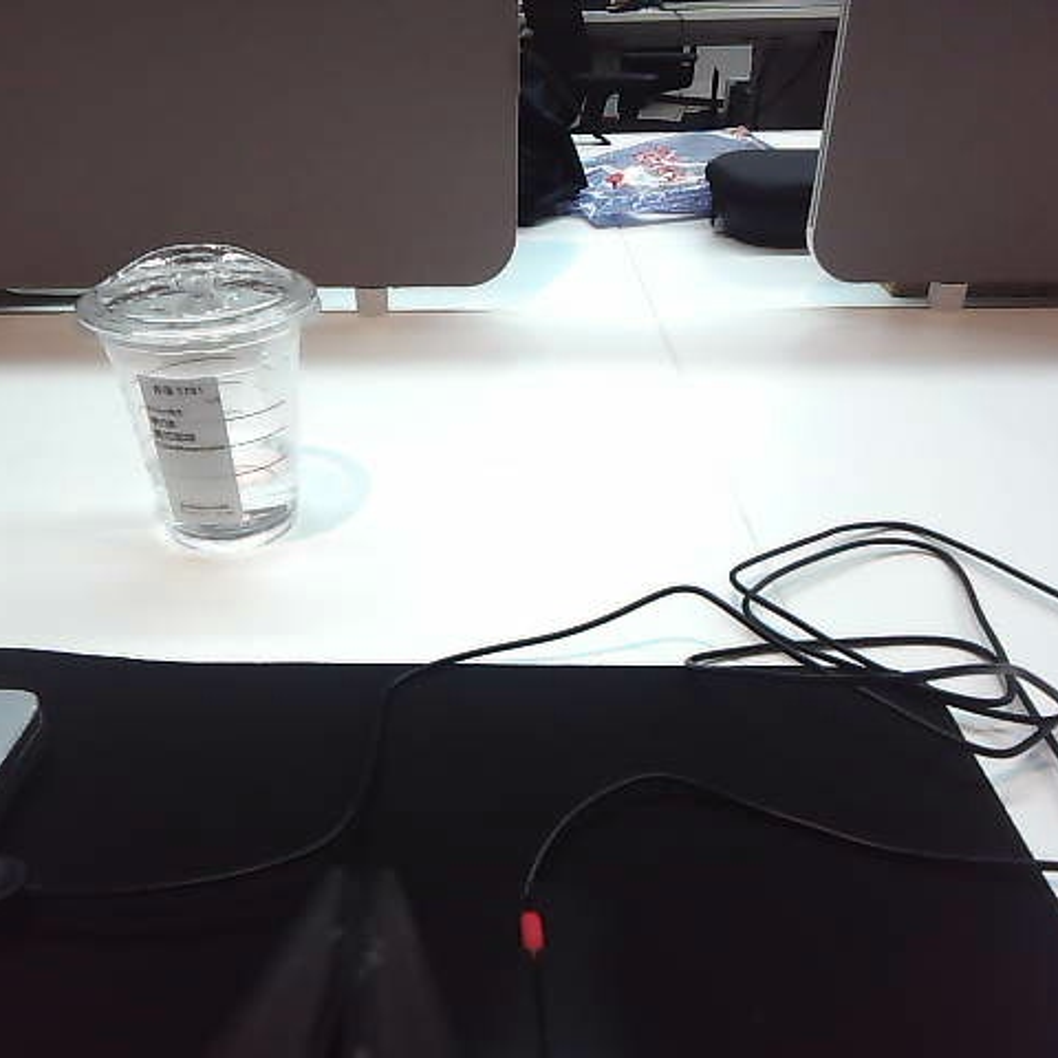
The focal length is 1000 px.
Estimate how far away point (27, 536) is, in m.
0.457
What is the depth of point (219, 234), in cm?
68.3
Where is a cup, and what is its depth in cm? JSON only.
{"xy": [199, 325], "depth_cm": 38.6}
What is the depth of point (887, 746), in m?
0.323
